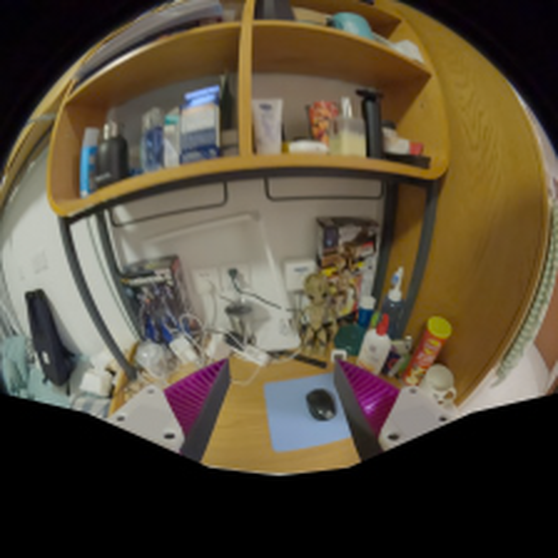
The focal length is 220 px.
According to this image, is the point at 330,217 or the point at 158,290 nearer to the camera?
the point at 158,290

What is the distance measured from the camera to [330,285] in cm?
65.9

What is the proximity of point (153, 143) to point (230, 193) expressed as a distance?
29.1 centimetres

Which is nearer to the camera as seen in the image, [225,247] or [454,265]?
[454,265]

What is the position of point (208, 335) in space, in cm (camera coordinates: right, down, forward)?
(-25.6, 20.3, 73.5)

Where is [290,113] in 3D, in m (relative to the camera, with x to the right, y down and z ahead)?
(0.028, -0.432, 0.449)

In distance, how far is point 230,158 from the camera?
0.274 meters

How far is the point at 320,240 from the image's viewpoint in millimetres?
605

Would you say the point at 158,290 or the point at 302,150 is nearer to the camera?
the point at 302,150

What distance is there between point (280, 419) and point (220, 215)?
0.562 metres

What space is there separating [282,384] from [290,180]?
0.563m

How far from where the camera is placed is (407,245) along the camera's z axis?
0.573 meters

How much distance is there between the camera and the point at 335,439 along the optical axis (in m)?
0.391

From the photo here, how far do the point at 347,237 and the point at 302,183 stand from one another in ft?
0.653

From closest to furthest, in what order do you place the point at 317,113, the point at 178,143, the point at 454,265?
the point at 178,143 → the point at 317,113 → the point at 454,265

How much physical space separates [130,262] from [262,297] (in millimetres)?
463

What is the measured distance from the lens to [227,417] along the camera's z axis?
0.462 metres

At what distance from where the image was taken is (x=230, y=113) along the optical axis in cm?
34.8

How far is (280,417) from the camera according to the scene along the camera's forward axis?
46.2 centimetres

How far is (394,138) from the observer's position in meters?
0.358

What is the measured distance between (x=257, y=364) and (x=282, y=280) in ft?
0.895

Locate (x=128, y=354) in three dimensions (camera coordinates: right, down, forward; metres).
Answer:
(-0.521, 0.264, 0.579)

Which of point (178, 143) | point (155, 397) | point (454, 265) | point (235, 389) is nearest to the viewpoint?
point (155, 397)
